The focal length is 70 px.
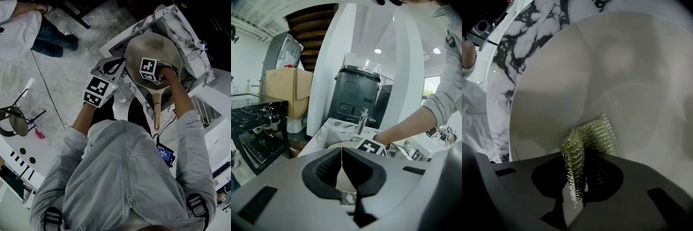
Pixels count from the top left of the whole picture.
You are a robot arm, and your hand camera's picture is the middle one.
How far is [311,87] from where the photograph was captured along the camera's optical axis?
669 mm

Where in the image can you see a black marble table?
[256, 113]

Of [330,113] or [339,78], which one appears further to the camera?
[330,113]

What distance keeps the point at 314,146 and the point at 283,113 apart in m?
0.556

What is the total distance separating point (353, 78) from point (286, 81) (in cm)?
68.6

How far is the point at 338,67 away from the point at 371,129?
137.6 centimetres

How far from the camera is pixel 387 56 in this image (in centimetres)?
327.1

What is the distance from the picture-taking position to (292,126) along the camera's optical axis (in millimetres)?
860

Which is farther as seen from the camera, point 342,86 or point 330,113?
point 330,113

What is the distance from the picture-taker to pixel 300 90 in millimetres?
515

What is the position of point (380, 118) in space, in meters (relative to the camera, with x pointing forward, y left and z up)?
(0.975, -0.511, -0.045)

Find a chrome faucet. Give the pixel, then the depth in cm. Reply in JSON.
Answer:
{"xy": [363, 119], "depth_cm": 42.9}

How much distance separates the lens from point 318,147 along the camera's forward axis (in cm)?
25.2

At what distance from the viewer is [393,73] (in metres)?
3.738

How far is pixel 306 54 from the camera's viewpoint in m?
1.503

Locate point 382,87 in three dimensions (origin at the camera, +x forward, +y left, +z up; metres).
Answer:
(1.072, -0.628, 0.486)

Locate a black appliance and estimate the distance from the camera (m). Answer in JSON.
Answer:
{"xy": [357, 95], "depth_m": 0.775}

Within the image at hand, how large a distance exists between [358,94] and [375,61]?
14.915 ft

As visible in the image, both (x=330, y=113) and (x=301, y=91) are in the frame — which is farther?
(x=330, y=113)

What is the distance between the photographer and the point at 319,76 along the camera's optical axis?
64.2 cm

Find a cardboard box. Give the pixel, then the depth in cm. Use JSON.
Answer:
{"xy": [285, 88], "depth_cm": 45.4}
